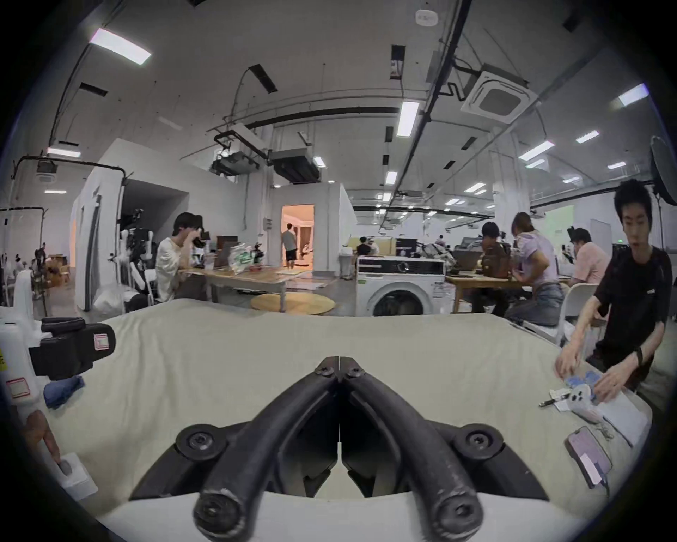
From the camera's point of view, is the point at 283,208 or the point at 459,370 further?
the point at 283,208

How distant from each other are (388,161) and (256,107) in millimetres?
5658

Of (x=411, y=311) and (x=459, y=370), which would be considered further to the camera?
(x=411, y=311)

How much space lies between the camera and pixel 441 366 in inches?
19.32

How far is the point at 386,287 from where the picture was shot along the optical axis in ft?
4.15

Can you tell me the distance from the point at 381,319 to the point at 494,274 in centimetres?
93.8

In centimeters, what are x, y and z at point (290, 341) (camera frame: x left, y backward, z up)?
(17.3, -67.7, -25.2)

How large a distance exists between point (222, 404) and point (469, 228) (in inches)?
356.07

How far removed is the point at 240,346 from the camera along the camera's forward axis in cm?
59.9

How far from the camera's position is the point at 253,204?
5.73 meters

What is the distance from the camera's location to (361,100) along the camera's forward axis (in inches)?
149.85

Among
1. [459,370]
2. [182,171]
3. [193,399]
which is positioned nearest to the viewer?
[193,399]

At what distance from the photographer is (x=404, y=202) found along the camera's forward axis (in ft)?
25.68

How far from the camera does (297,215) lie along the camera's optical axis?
264.28 inches

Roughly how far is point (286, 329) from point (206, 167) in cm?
648.1

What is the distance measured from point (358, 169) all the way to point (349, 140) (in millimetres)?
1423

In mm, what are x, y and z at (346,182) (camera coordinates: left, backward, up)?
(-354, -7944, 3734)

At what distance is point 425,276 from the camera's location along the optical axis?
1221 millimetres

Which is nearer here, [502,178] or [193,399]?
[193,399]

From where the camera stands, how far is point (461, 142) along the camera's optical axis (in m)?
5.62

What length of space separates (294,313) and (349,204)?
6.87 m

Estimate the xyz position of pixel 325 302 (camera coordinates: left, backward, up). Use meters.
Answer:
(0.123, -1.855, -0.296)

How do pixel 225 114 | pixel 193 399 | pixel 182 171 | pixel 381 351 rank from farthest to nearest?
pixel 225 114 > pixel 182 171 > pixel 381 351 > pixel 193 399
